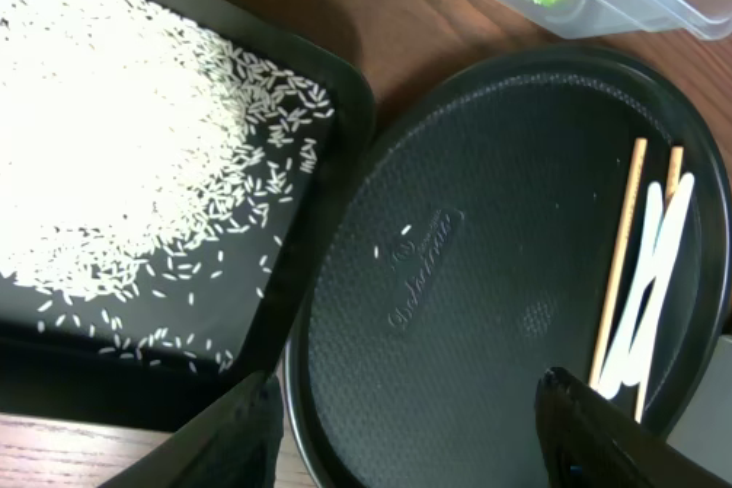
How far should you strafe to line up with the chopstick seen at 635,172, in mm?
Right by 162 millimetres

What distance along the pointing axis separates the jaws from the chopstick seen at 635,172, in mm?
253 millimetres

